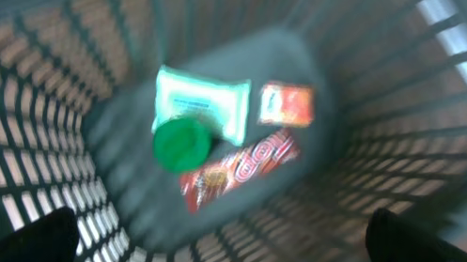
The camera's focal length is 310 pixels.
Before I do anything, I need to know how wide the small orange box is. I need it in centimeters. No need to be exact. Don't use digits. eight centimetres
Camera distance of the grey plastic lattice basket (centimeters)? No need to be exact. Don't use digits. twenty-five centimetres
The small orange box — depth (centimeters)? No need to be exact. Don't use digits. forty-four centimetres
